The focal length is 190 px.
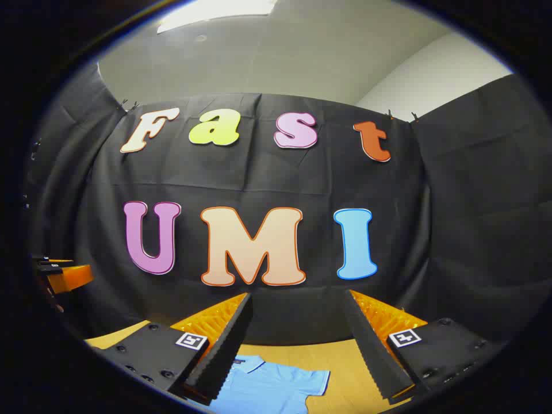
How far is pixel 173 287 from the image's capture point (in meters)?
0.533

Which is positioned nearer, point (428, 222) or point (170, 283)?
point (170, 283)

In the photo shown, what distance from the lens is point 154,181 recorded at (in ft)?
1.977

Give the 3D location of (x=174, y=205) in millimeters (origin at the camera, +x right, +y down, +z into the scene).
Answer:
(-361, -8, 581)

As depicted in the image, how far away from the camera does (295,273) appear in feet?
1.882

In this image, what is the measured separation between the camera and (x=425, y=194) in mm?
707

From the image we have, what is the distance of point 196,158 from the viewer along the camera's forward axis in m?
0.664

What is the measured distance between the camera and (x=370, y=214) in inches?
26.23

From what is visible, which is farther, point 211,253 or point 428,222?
point 428,222

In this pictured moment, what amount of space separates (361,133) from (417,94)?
3.153 ft

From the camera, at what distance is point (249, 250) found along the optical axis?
0.582 m

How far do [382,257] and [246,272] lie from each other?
514 millimetres

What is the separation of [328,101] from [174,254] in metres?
1.141

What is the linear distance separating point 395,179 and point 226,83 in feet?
6.649

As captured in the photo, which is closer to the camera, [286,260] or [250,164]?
[286,260]

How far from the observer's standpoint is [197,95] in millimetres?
752

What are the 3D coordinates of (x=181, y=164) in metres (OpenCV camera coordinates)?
(-0.379, -0.192, 0.648)
